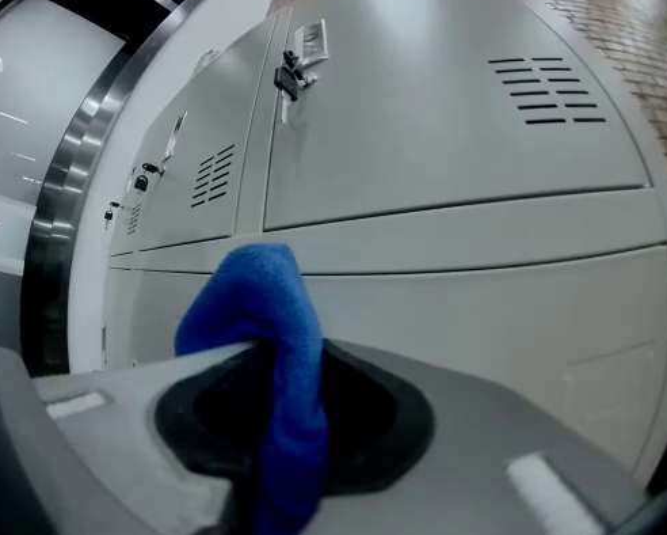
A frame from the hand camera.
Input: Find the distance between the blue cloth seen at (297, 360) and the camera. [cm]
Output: Roughly 9.1 centimetres.
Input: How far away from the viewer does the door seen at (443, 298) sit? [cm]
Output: Looks like 9.5 centimetres.
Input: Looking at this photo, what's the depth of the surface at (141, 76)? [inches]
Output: 13.6 inches or so.
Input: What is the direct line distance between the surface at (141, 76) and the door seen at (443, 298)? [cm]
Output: Just about 105.3 centimetres.
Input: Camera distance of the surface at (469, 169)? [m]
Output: Estimated at 0.093 metres.
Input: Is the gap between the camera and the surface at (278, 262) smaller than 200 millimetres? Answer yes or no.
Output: yes
